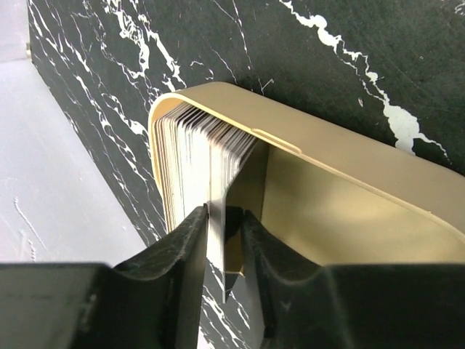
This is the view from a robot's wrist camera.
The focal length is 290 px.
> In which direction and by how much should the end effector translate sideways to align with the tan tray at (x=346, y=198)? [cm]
right 6.6 cm
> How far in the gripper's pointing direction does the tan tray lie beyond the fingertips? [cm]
0.8 cm
